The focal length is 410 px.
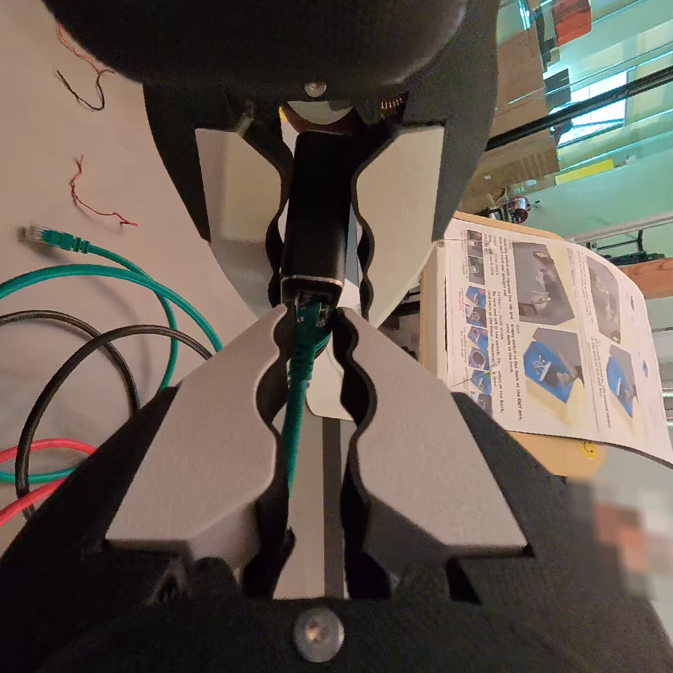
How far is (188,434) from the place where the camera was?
0.080 metres

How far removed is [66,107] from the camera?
1.082ft

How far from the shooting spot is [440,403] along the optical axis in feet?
0.303

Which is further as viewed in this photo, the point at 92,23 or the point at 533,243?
the point at 533,243

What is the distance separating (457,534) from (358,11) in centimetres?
6.9

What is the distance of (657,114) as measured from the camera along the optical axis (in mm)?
5050

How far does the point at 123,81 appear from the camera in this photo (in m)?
0.380

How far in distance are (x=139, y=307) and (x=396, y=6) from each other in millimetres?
363

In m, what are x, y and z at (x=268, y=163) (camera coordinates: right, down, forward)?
(-0.022, -0.053, 0.131)

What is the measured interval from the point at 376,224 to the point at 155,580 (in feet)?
0.398

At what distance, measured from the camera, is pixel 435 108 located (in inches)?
4.75

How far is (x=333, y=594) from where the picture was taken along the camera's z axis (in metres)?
0.526

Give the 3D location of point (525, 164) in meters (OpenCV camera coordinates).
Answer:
(1.616, -1.470, 3.737)

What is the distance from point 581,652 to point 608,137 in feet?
21.450

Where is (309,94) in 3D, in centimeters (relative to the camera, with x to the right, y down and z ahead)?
(-0.8, -6.3, 11.2)

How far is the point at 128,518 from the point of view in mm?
64

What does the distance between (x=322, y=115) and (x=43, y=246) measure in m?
0.259

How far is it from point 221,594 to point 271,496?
18 millimetres

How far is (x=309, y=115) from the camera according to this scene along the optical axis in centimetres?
15.0
